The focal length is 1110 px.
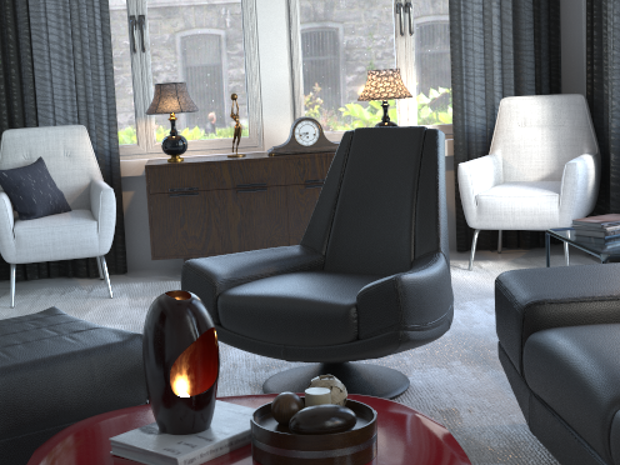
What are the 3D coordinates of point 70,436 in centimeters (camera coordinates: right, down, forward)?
(-51, 44, 234)

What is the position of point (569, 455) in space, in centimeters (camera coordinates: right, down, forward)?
(60, 52, 265)

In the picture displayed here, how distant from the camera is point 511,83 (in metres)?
5.94

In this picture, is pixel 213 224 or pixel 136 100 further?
pixel 136 100

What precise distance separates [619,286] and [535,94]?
3.08 metres

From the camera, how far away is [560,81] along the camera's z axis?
6015mm

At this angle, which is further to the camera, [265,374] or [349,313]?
[265,374]

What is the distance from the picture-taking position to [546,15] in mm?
5969

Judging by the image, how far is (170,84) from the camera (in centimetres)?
548

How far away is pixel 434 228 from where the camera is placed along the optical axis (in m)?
3.65

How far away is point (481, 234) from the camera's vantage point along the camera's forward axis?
238 inches

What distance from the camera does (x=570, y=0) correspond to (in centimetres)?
605

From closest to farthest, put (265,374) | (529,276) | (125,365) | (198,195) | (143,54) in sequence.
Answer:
(125,365) → (529,276) → (265,374) → (198,195) → (143,54)

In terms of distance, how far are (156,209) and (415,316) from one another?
2583 millimetres

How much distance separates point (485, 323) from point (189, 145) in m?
2.20

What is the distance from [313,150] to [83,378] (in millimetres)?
2980

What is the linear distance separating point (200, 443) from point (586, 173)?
11.9ft

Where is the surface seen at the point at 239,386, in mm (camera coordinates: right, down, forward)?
(-236, 513, 3674)

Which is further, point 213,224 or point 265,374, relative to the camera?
point 213,224

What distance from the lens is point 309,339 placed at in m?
3.30

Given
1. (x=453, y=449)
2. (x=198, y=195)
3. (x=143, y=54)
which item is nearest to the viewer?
(x=453, y=449)

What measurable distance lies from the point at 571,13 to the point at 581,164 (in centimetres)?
115

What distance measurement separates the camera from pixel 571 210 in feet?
17.3
